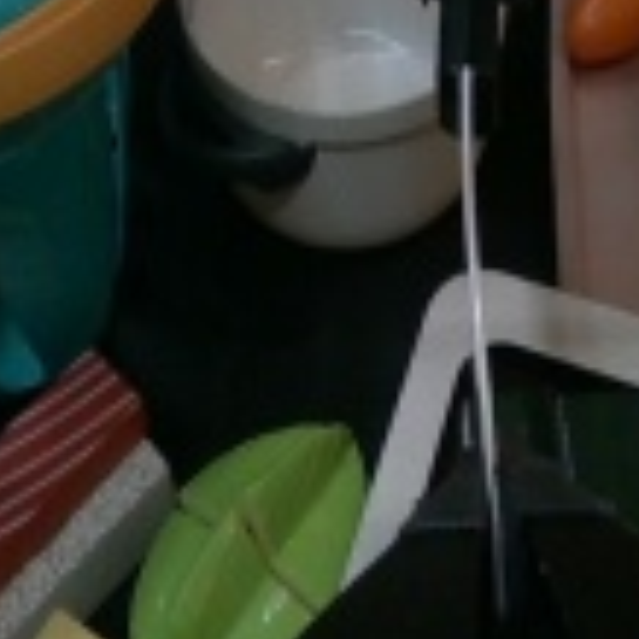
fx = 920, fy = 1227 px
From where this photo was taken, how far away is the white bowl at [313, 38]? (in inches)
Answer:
Estimated at 14.4 in.
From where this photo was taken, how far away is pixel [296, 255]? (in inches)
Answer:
Estimated at 12.9 in.
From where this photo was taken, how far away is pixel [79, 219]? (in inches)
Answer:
Estimated at 10.5 in.
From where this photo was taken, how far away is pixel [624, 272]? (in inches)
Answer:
Estimated at 12.3 in.
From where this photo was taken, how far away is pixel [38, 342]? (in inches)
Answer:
Estimated at 11.3 in.
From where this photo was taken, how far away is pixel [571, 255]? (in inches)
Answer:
Estimated at 12.1 in.
